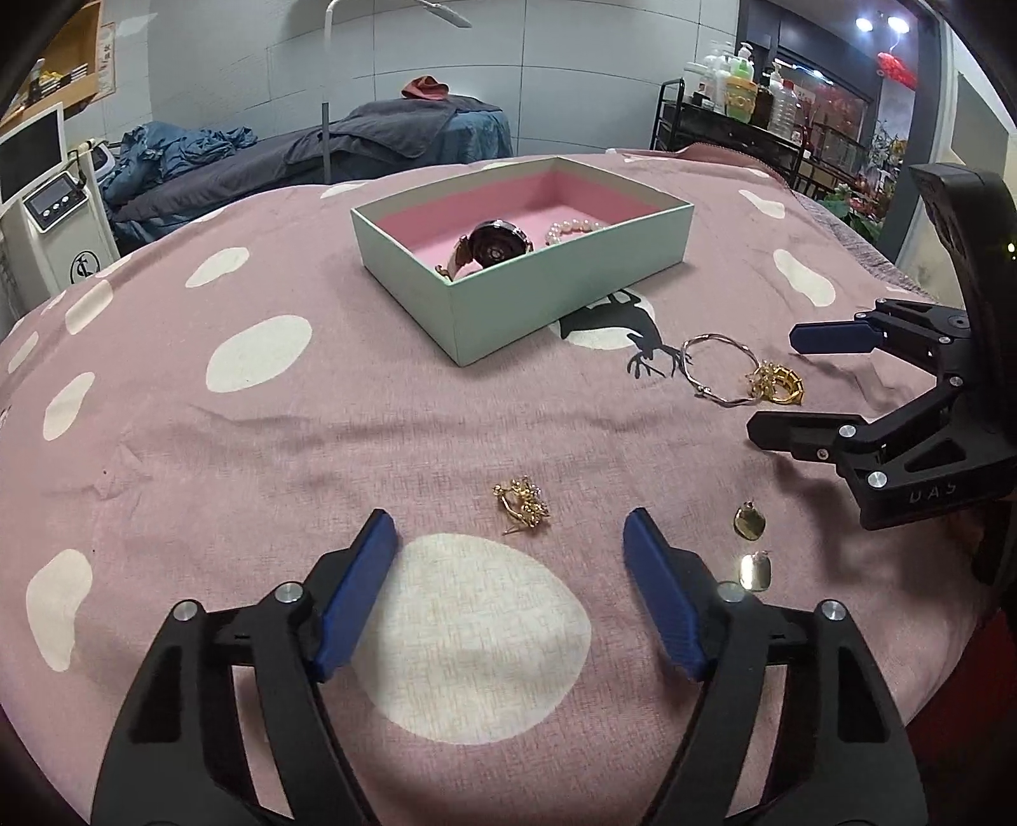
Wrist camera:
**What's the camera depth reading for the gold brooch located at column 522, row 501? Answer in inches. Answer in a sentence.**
The gold brooch located at column 522, row 501 lies at roughly 5.3 inches from the camera.

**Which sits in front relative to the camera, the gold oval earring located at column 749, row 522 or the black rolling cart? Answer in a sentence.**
Comparing the gold oval earring located at column 749, row 522 and the black rolling cart, the smaller distance from the camera belongs to the gold oval earring.

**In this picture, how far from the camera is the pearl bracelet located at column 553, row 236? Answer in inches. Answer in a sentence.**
The distance between the lens and the pearl bracelet located at column 553, row 236 is 10.8 inches.

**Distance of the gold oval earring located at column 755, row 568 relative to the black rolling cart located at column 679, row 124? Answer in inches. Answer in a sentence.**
Going straight from the black rolling cart located at column 679, row 124 to the gold oval earring located at column 755, row 568 covers 38.6 inches.

